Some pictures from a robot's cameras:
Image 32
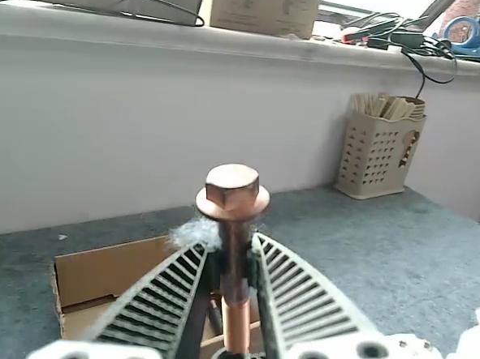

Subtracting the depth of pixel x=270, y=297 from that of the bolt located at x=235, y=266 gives 0.027m.
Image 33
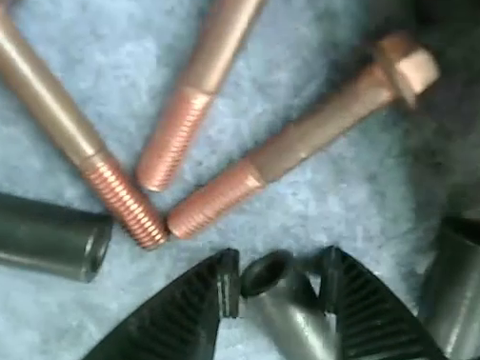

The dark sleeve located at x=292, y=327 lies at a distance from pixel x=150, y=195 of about 0.053m.
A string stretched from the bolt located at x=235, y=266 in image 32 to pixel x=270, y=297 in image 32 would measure 0.029m.
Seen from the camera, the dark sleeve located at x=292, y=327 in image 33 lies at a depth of 0.116m.
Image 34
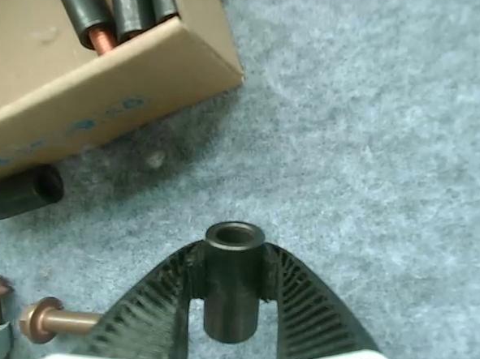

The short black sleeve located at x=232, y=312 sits 0.112m from the camera.
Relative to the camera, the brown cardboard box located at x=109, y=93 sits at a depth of 0.127m.
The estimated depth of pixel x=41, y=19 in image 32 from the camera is 0.376m.
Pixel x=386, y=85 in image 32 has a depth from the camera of 0.707m.
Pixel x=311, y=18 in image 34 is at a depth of 0.143m.
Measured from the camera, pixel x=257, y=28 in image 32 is 0.540m away.
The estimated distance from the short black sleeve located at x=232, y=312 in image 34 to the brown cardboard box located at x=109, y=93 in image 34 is 0.083m.
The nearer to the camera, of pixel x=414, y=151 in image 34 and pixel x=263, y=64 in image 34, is pixel x=414, y=151 in image 34.
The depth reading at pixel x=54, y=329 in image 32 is 0.342m.
